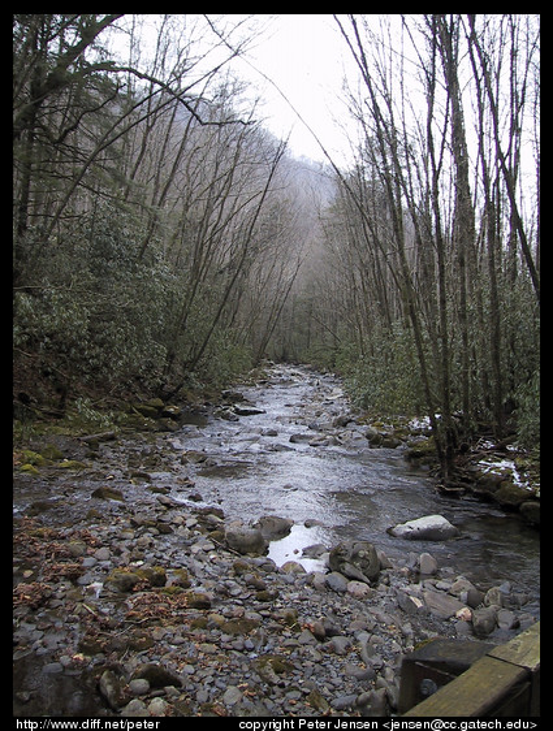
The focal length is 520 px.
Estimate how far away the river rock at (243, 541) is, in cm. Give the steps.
Edges: (225, 542), (267, 542)
Actual size ≈ 33.4 cm
Size in the image = 267 - 225 = 42 px
Distance from the camera = focal length * actual size / size in the image = 520 * 33.4 / 42 = 413.5 cm
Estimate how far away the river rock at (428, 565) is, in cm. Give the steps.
Edges: (426, 552), (426, 576)
Actual size ≈ 18.7 cm
Size in the image = 576 - 552 = 24 px
Distance from the camera = focal length * actual size / size in the image = 520 * 18.7 / 24 = 405.2 cm
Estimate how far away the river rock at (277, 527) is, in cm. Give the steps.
Edges: (255, 526), (292, 526)
Actual size ≈ 33.7 cm
Size in the image = 292 - 255 = 37 px
Distance from the camera = focal length * actual size / size in the image = 520 * 33.7 / 37 = 473.6 cm
